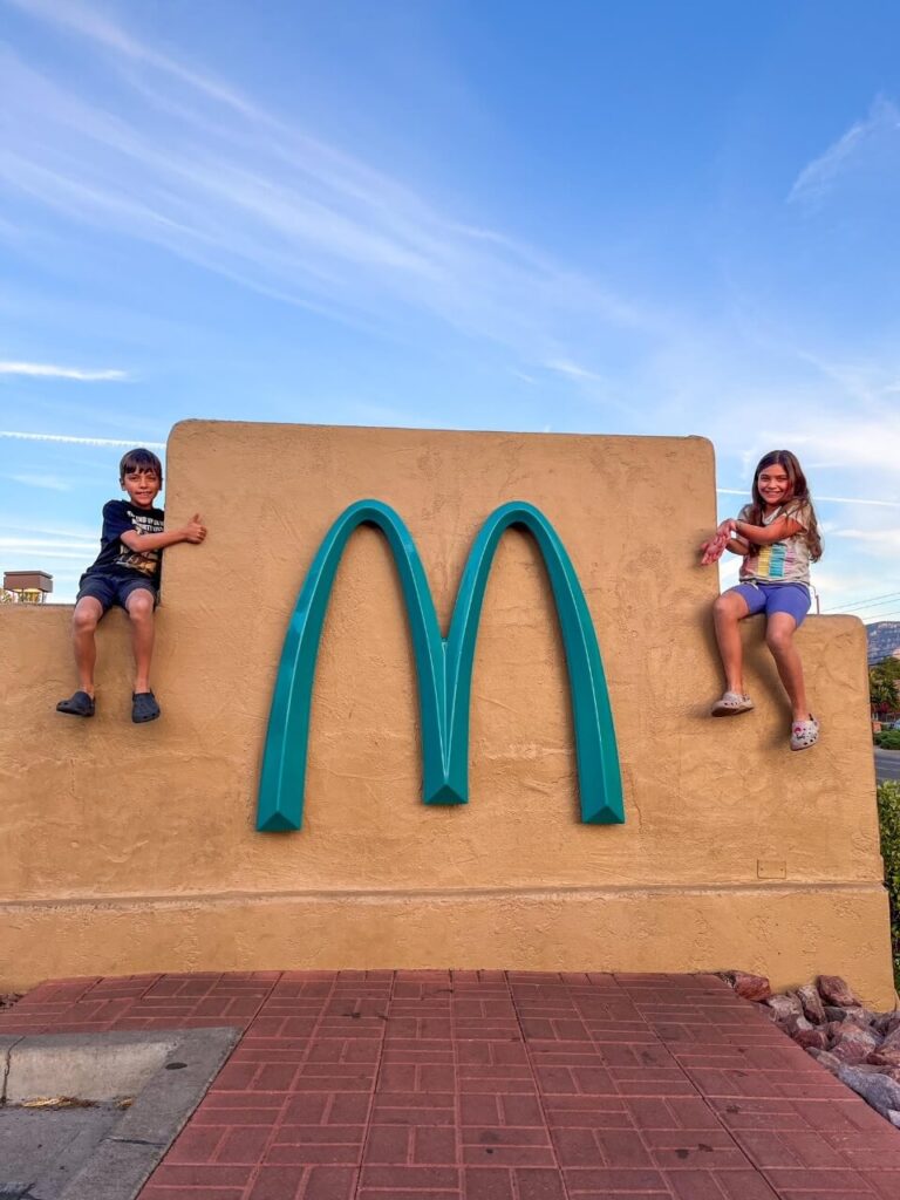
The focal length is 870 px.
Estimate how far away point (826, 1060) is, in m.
3.608
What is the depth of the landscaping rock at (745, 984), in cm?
435.5
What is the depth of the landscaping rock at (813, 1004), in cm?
434.4
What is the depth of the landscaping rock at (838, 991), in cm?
442.2
